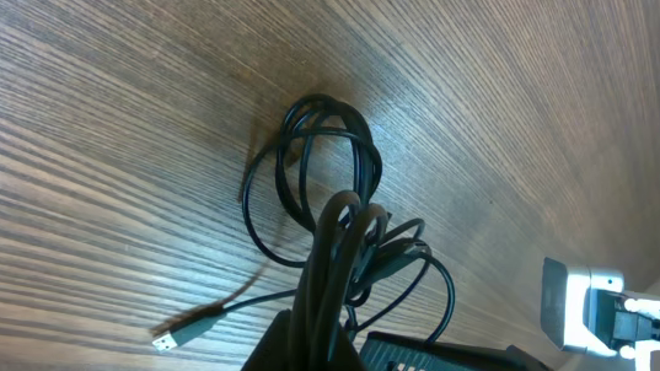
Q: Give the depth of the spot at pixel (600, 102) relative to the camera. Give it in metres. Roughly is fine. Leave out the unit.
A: 0.35
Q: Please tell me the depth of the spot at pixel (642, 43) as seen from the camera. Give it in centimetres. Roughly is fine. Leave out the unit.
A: 33
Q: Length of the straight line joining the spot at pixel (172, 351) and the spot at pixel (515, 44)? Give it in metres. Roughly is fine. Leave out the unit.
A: 0.31
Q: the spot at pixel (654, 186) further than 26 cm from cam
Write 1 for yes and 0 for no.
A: 1
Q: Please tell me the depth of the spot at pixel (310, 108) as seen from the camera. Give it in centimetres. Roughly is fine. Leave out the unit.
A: 21
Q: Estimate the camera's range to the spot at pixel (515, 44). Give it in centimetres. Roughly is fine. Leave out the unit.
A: 26
